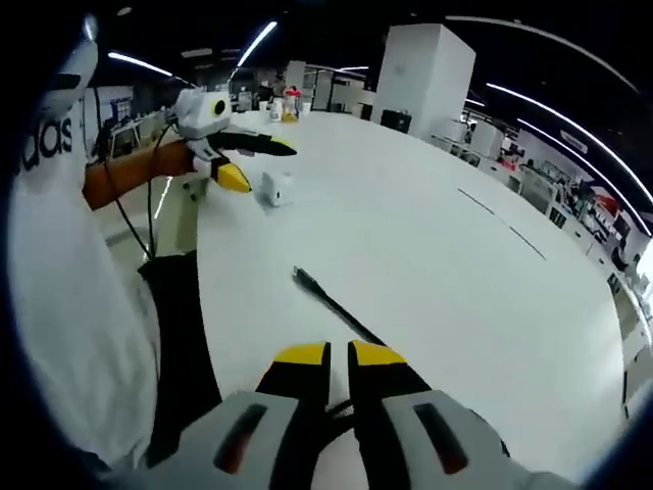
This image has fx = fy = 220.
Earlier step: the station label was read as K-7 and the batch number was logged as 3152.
(1) the depth at pixel 278,328?
Solution: It's about 14.7 centimetres away.
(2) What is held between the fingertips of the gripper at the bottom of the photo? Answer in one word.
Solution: Nothing
(3) How far into the scene is pixel 434,363, counting from the camera?
Solution: Looks like 13.9 centimetres.
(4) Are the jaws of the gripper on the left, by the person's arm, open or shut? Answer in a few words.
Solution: They are open
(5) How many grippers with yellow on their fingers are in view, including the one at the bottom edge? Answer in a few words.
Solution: Two grippers
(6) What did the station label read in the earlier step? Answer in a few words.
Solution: K-7
(7) What's farther from the viewpoint: pixel 208,282 or the white adapter at 274,188?
Solution: The white adapter at 274,188 is deeper.
(8) Please determine how far apart pixel 278,328 and pixel 306,123 are.
Solution: About 107.4 centimetres apart.
